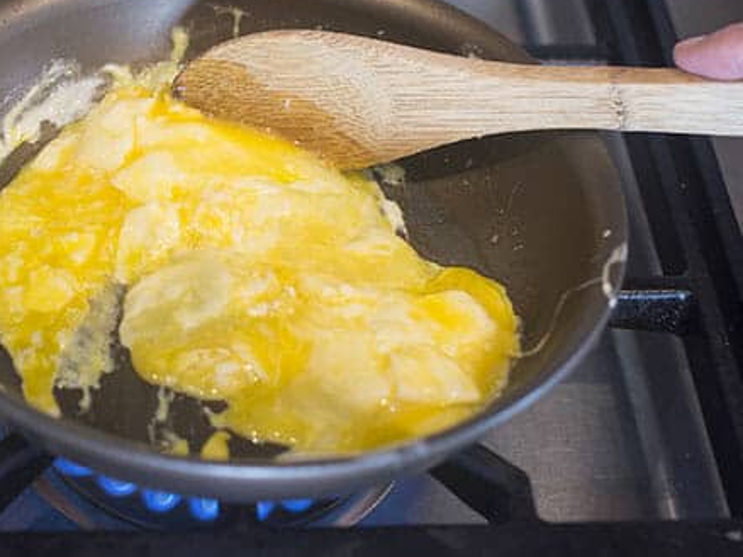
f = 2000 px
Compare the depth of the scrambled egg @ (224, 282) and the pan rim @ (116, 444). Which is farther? the scrambled egg
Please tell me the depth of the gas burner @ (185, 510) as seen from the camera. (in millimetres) 573mm
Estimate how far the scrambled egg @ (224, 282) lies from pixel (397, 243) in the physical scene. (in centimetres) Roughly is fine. 6cm
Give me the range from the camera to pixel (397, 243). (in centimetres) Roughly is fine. 62cm
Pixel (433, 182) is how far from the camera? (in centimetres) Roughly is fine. 64cm
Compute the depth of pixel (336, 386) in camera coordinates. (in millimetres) 570mm
